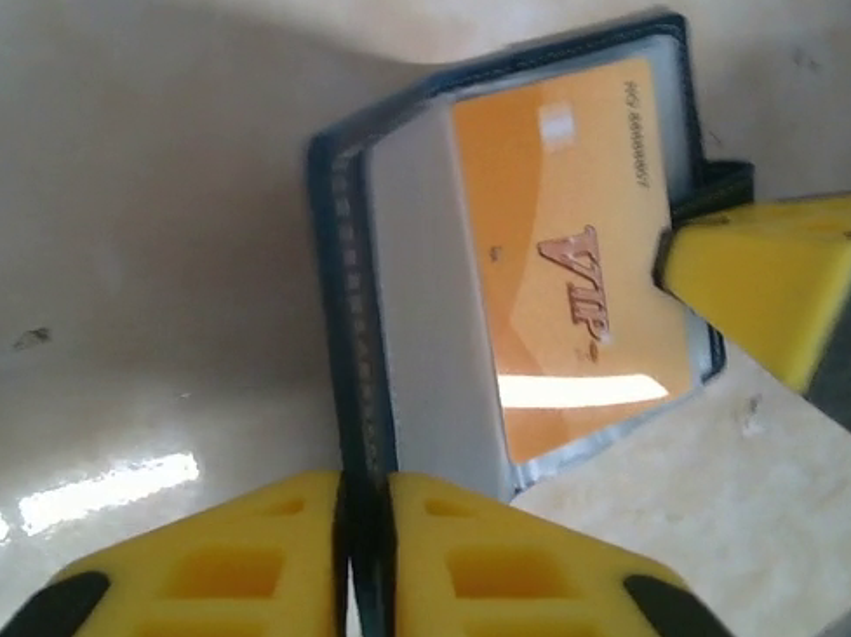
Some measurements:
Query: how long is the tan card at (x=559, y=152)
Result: 0.085 m
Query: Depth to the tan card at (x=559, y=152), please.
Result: 0.153 m
